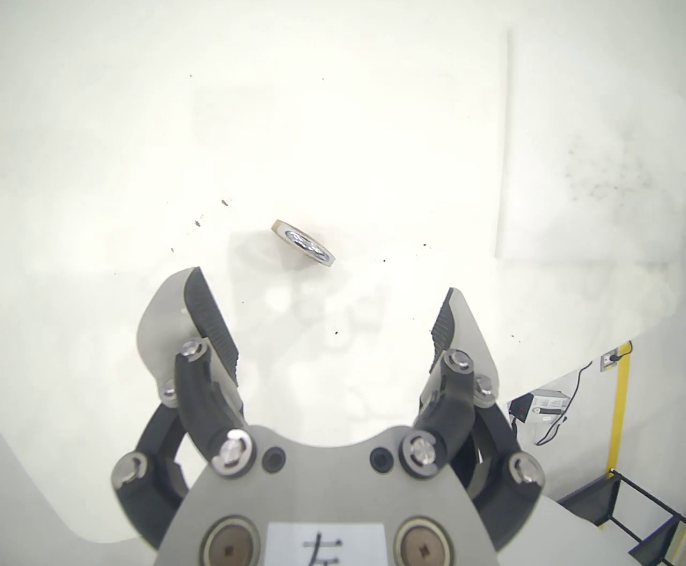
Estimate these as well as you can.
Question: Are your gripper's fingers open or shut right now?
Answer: They are open, with a wide gap between them.

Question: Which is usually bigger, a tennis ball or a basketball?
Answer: A basketball

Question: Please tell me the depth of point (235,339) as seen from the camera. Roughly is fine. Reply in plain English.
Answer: Judging by eye, point (235,339) is 8 inches from the camera.

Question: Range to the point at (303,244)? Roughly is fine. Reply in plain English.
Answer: The point at (303,244) has a depth from the camera of 5 inches.

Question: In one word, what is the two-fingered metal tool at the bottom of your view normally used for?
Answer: Grasping

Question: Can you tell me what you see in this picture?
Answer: I see my two-fingered gripper over a white table with a small shiny silver object on it, some dark specks, and a cable and yellow tape on the floor at the right.

